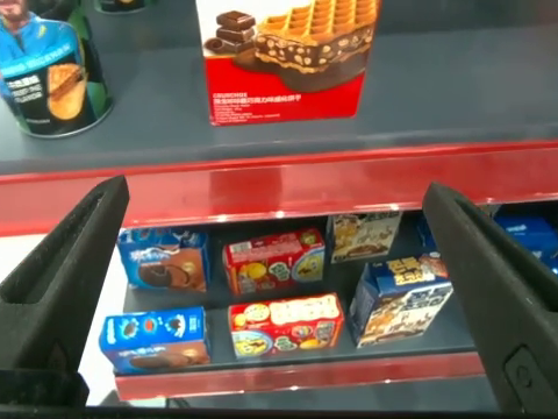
Query: which is nearer, the spot at pixel 431,292 or the spot at pixel 505,157
Result: the spot at pixel 505,157
Query: Can you see a dark can?
Result: yes
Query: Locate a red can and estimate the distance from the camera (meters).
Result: I can't tell, because I don't see any red can.
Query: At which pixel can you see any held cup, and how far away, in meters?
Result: I don't see any held cup in this image.
